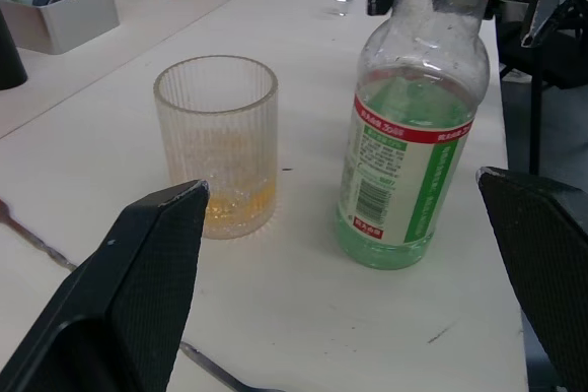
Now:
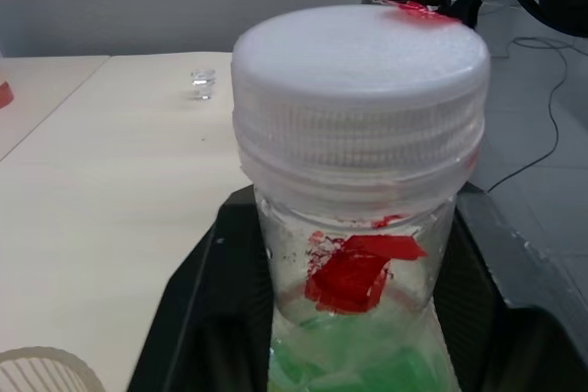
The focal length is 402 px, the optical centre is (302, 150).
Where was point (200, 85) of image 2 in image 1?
[340, 3]
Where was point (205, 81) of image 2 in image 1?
[345, 0]
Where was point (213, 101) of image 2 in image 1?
[347, 17]
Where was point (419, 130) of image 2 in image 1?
out of view
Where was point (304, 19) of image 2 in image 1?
out of view
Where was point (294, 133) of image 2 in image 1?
out of view
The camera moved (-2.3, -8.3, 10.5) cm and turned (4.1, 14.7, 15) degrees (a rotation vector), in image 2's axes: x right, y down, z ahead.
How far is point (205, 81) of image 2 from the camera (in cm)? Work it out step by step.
Same point in image 1: (345, 0)
Lens distortion: small
With the camera's turn undone = (345, 0) rotated by (-4.1, -14.7, -15) degrees = (206, 37)
Shift in y = 37 - 81 = -44 px
Pixels from centre = 37 - 150 = -113 px
Depth = (focal length * move down - pixels from centre * move ahead) / shift = (402 * (-8.3) - (-113) * 10.5) / (-44) = (-3336.6 - (-1186.5)) / (-44) = -2150.1 / (-44) = 48.9 cm
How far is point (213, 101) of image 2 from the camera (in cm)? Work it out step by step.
Same point in image 1: (347, 17)
Lens distortion: small
With the camera's turn undone = (347, 17) rotated by (-4.1, -14.7, -15) degrees = (212, 53)
Shift in y = 53 - 101 = -48 px
Pixels from centre = 53 - 150 = -97 px
Depth = (focal length * move down - pixels from centre * move ahead) / shift = (402 * (-8.3) - (-97) * 10.5) / (-48) = (-3336.6 - (-1018.5)) / (-48) = -2318.1 / (-48) = 48.3 cm
